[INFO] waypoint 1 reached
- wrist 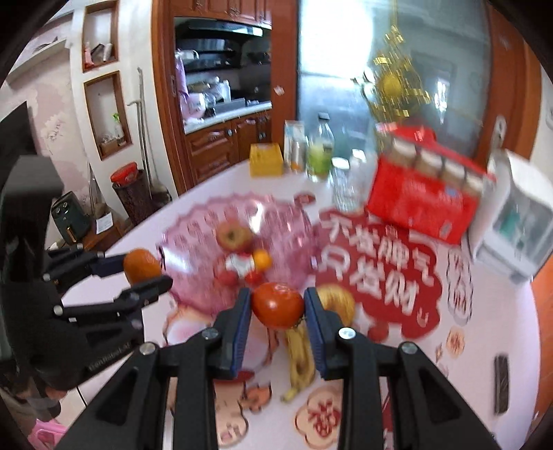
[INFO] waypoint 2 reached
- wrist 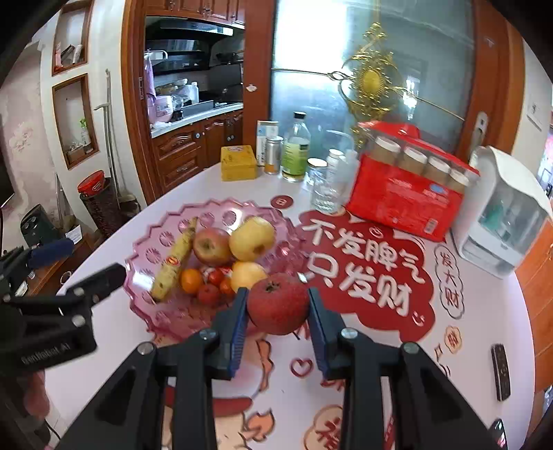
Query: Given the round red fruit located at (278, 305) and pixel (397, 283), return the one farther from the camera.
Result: Pixel (397, 283)
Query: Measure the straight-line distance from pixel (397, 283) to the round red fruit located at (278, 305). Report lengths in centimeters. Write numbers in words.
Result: Thirty-four centimetres
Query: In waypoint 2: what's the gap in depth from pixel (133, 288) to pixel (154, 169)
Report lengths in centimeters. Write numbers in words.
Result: Eighty-four centimetres
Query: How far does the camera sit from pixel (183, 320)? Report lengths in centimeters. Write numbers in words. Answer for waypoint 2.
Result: Twenty-four centimetres
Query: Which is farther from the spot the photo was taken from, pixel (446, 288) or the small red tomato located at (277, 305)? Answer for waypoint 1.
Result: Pixel (446, 288)
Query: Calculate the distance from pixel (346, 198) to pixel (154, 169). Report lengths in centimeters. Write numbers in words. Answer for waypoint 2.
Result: One hundred twelve centimetres
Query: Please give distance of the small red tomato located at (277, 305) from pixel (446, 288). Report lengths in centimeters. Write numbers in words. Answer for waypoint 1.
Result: Forty-two centimetres
